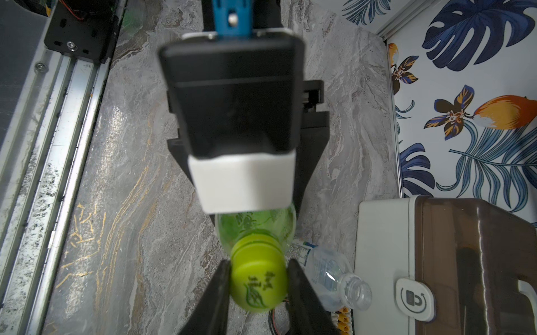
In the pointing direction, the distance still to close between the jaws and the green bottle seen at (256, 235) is 8 millimeters.
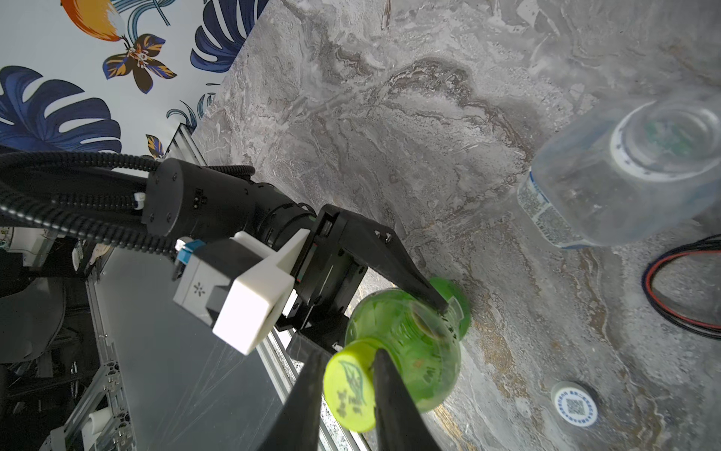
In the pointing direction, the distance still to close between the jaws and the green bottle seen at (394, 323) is 34 millimeters.
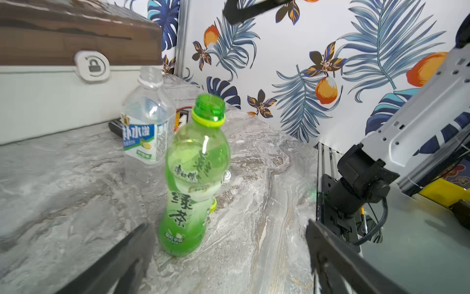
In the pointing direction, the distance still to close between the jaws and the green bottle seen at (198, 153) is 72 millimeters.
